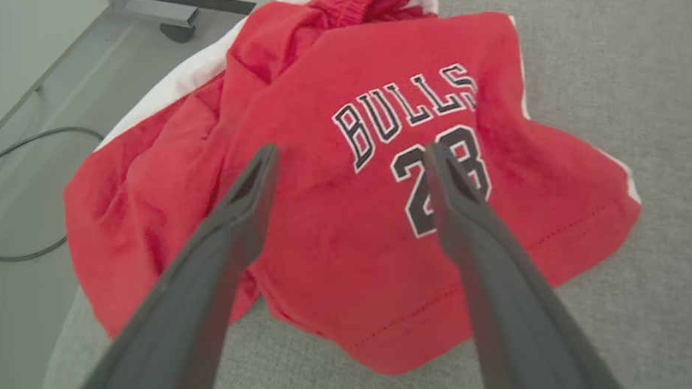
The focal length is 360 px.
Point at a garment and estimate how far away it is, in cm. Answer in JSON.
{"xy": [359, 79], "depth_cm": 15.0}
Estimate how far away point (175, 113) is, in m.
0.172
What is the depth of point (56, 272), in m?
0.513
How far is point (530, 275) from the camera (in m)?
0.065
